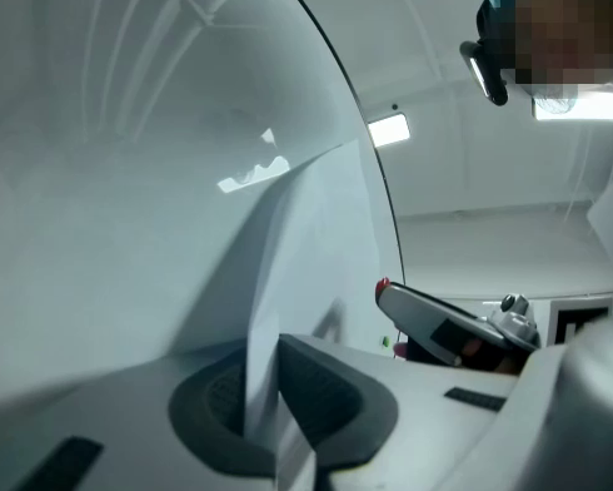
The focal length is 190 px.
How far away does the spot at pixel (433, 262) sit from the point where this was shot? Give it in m. Answer: 2.232 m.
Is the spot at pixel (278, 75) or is the spot at pixel (157, 351) the farther one from the camera? Answer: The spot at pixel (278, 75).
Need the camera-distance difference: the spot at pixel (448, 277) minus the spot at pixel (145, 246). Give it in m. Answer: 2.023 m.
In the actual world, the spot at pixel (160, 159) is how far from the spot at pixel (448, 277)? Give it in m. Answer: 2.731 m.
Depth reading at the spot at pixel (160, 159)? Give it in m. Answer: 0.056 m.
how far away is the spot at pixel (345, 109) from the camera in this shot
Give it in m. Answer: 0.247 m.
